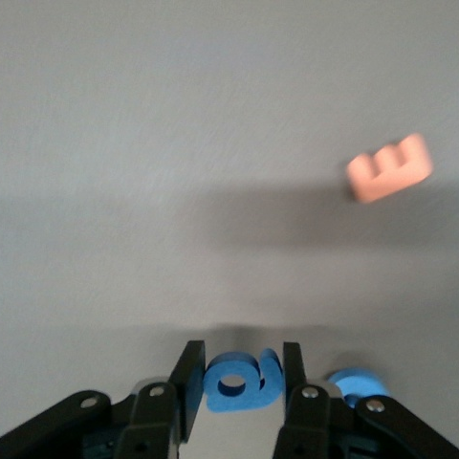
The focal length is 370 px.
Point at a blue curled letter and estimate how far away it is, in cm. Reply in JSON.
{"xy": [257, 392], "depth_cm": 15.5}
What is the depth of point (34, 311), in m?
0.188
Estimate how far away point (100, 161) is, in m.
0.178
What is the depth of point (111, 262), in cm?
18.3
